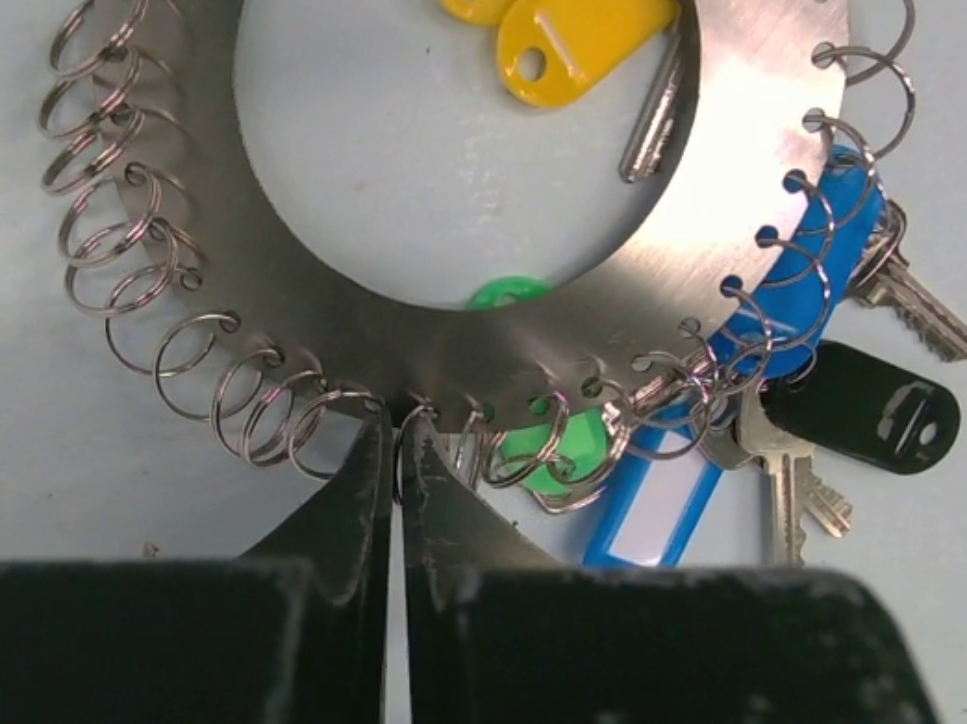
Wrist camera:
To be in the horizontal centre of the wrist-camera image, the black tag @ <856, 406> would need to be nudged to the left.
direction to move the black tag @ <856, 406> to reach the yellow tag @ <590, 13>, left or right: left
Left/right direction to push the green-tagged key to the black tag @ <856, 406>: right.
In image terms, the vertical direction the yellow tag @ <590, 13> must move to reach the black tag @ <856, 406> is down.
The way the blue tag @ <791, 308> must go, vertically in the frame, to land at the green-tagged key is down.
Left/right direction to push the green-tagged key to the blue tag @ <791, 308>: right.
